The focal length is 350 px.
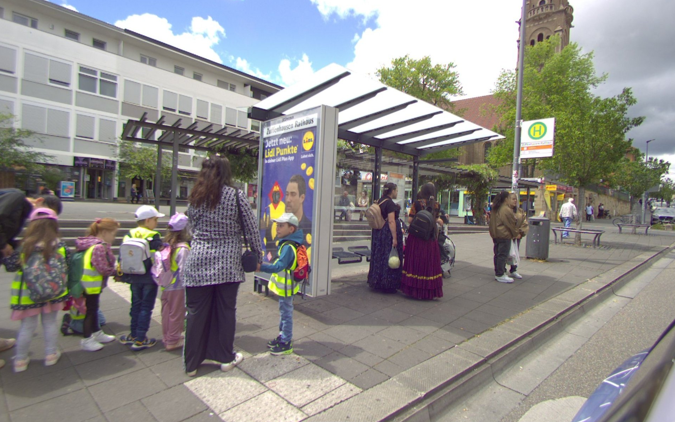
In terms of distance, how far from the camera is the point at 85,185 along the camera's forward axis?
30.7 m

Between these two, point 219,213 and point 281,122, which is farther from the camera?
point 281,122

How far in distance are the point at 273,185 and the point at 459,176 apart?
14227mm

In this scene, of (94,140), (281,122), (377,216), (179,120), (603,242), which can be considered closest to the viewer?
(281,122)

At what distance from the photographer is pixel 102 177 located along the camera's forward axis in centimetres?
2796

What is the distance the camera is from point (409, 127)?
597cm

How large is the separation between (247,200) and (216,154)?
402mm

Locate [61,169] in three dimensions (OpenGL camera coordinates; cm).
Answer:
(-1988, 288, -2498)

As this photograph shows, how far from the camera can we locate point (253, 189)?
2.69 meters

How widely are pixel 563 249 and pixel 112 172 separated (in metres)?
30.0

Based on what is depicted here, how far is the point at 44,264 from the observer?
2520mm

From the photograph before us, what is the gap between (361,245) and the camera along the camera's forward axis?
5.97m

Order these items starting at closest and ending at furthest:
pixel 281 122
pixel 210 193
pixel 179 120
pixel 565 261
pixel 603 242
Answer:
1. pixel 210 193
2. pixel 281 122
3. pixel 565 261
4. pixel 179 120
5. pixel 603 242

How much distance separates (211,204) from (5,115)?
2535 centimetres

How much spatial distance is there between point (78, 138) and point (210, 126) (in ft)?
72.5

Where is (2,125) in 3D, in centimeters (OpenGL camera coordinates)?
(-2178, 535, -2248)

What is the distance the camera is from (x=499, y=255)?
6353 mm

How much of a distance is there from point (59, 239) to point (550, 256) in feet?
33.8

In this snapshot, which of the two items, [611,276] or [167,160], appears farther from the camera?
[167,160]

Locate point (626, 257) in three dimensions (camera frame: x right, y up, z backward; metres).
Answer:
(7.66, -1.19, -9.43)

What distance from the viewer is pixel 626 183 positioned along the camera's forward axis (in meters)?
20.3

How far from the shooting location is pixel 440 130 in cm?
619

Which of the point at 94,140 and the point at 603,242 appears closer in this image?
the point at 603,242
